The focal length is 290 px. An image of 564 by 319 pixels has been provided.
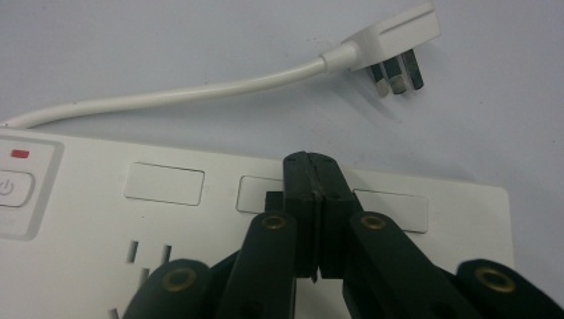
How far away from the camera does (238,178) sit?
0.372ft

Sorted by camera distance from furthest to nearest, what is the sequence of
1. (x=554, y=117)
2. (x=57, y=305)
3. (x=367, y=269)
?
1. (x=554, y=117)
2. (x=57, y=305)
3. (x=367, y=269)

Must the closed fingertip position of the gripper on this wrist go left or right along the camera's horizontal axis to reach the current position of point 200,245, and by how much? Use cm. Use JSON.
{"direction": "left", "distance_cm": 3.9}

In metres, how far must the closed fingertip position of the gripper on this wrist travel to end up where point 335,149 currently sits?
0.036

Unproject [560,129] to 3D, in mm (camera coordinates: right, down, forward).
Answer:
(141, -15, 145)

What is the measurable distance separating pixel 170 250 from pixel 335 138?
89 mm

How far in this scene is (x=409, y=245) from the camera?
6.2 cm

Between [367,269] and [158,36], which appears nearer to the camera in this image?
[367,269]

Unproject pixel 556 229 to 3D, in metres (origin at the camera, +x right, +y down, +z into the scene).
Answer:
(0.128, 0.033, 0.134)

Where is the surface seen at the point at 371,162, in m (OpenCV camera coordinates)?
(0.044, 0.002, 0.140)

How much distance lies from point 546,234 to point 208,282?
15.7 cm

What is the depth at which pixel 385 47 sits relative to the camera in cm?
12.0

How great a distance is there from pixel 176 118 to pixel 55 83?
0.223 feet

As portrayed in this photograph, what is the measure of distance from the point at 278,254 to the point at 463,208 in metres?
0.088

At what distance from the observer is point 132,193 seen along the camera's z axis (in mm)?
112

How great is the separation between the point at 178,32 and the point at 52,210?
4.16 inches

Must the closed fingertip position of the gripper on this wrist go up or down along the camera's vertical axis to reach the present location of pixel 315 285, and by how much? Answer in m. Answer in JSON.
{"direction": "down", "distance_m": 0.039}

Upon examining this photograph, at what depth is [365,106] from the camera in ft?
0.484

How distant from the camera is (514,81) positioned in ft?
0.497

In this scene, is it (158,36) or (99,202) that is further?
(158,36)

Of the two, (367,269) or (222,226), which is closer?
(367,269)

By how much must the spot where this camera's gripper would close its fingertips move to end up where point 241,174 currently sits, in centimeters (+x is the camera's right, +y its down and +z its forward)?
(-2.5, 0.0, 0.1)

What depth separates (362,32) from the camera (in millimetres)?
123

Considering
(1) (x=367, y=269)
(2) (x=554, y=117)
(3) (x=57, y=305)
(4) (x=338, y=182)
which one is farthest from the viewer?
(2) (x=554, y=117)

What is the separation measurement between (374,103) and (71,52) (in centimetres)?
16.3

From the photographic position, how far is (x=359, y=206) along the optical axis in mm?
79

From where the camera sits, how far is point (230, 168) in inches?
4.51
